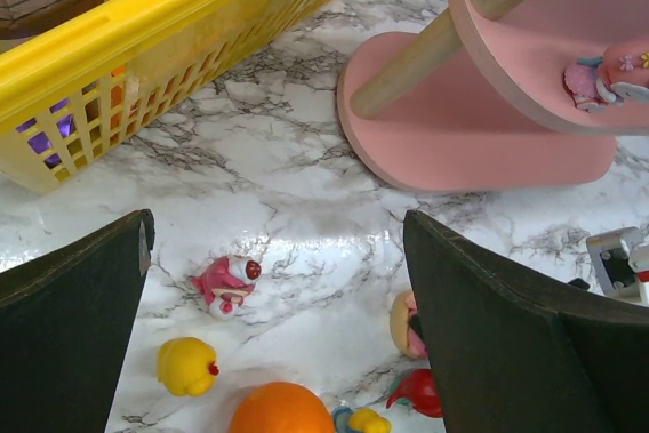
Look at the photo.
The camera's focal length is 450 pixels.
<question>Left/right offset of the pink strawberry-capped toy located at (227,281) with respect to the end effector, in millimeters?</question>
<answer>Left 42 mm.</answer>
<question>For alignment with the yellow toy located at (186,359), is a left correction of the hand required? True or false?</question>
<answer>True.</answer>
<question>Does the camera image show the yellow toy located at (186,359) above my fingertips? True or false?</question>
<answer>False.</answer>
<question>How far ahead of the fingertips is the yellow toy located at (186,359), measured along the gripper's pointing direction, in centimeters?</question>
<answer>Roughly 0.9 cm.</answer>
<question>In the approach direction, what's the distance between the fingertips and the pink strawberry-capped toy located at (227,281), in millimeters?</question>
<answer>Roughly 59 mm.</answer>
